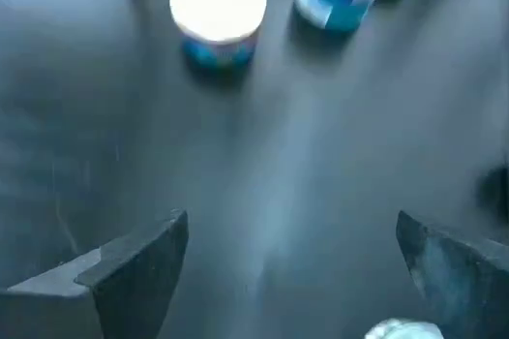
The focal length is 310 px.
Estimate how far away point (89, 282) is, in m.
0.06
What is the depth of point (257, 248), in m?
0.27
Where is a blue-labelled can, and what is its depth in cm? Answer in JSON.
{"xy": [217, 15], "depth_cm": 28.2}
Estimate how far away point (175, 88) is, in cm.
30.2
